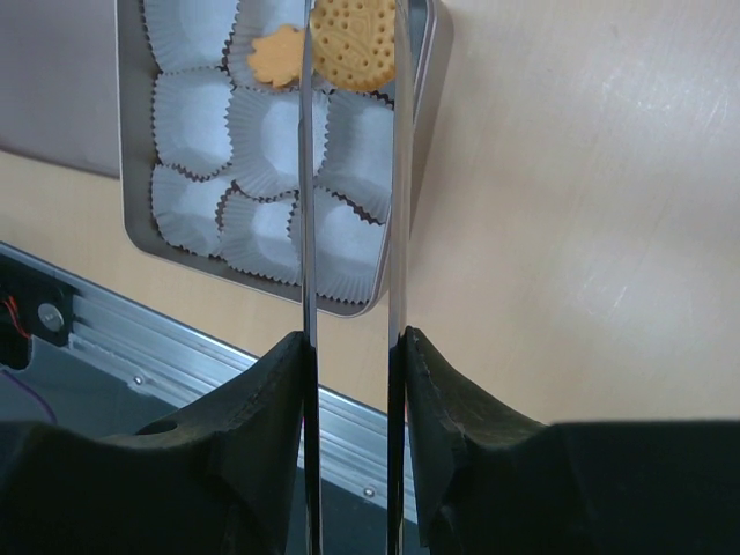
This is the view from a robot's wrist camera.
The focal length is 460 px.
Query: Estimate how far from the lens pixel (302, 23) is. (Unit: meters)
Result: 0.261 m.
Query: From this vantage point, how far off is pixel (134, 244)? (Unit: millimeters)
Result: 298 mm.
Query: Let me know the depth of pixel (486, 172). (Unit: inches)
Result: 10.8 in.
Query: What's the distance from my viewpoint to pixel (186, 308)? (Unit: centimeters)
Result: 39.1 cm.
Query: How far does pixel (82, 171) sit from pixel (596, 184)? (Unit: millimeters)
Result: 388 mm.
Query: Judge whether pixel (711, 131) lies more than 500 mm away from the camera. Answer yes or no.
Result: No.
